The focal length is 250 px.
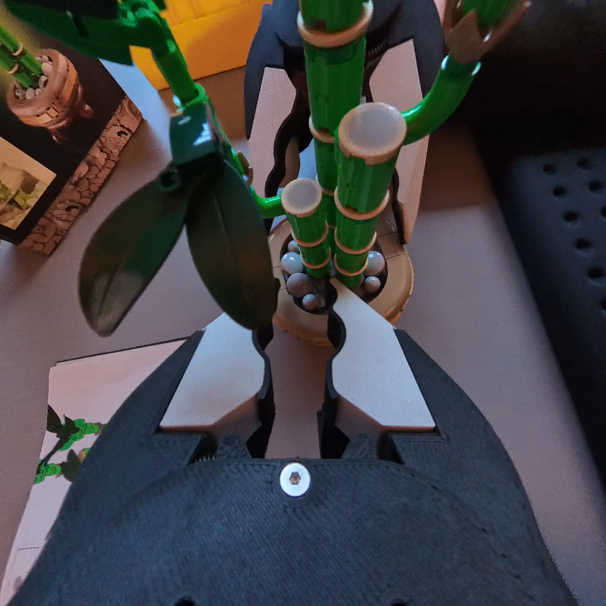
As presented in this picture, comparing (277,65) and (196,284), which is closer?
(277,65)

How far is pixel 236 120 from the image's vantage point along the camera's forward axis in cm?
27.8

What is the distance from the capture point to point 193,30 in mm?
257

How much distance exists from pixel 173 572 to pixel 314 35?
0.347ft

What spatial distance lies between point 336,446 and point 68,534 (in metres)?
0.162

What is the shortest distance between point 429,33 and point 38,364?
1.240ft

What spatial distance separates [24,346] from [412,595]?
0.347 metres

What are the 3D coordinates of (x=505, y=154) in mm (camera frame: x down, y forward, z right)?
(-119, 204, 163)

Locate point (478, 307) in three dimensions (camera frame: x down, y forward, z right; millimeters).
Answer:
(4, 192, 133)

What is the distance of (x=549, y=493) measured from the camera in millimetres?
158

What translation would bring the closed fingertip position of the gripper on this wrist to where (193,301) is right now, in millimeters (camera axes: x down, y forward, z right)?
(13, 76, -98)

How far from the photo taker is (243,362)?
81 millimetres

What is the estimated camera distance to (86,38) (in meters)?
0.045

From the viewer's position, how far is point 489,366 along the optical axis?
18.1cm

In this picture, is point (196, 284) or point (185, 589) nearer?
point (185, 589)

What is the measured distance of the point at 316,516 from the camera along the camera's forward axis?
45mm

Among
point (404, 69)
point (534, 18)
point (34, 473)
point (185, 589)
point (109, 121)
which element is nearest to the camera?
point (185, 589)

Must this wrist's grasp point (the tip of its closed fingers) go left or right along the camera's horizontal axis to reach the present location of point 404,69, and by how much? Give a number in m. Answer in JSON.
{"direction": "right", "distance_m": 0.054}

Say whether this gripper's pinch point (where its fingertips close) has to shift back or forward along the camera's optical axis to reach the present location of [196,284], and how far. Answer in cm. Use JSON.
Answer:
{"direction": "forward", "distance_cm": 8.0}

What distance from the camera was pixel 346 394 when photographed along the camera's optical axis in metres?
0.071

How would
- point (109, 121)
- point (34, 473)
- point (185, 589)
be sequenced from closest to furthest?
point (185, 589) → point (34, 473) → point (109, 121)

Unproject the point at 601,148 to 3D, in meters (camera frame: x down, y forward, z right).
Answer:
(-0.115, 0.189, 0.221)

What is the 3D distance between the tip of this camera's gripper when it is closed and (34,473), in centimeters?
27.4

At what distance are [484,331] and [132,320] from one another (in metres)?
0.293

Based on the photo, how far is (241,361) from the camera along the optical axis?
82 millimetres

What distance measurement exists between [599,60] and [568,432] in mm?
244
